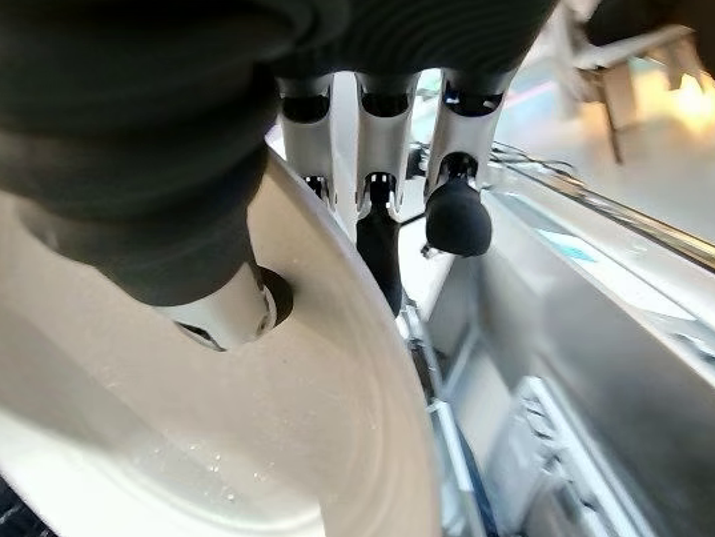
Question: Quick sanity check: the spot at pixel x=591, y=415 more than 60 cm out from the camera? (yes/no)
Answer: No

Question: The spot at pixel x=509, y=76 is how far from the camera (cm)?
Answer: 9.6 cm

Question: Kindly provide the distance between the spot at pixel x=591, y=415 and the spot at pixel x=509, y=76. Measure in cm.
Answer: 22.1 cm

Question: Tell me if the spot at pixel x=350, y=529 is beyond 10 cm from the camera. (yes/no)
Answer: Yes

Question: Compute the depth of the spot at pixel x=582, y=415 in camera coordinates. Measure in cm.
Answer: 25.5 cm

Question: How far does the camera sit from the spot at pixel x=88, y=423 (cm)?
Answer: 16.1 cm

Question: Is the spot at pixel x=622, y=515 nearer to the point the photo was taken from than the spot at pixel x=39, y=177? (yes/no)
Answer: No

